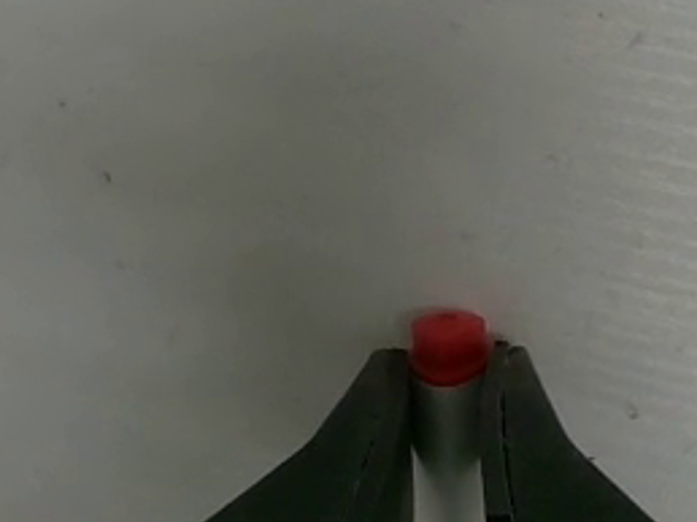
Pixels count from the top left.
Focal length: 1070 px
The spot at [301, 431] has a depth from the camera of 15.9 cm.
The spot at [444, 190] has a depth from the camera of 14.5 cm.
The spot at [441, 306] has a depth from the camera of 15.0 cm.
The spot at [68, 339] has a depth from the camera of 16.3 cm.
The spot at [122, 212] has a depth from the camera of 15.5 cm.
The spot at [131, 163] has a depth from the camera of 15.3 cm.
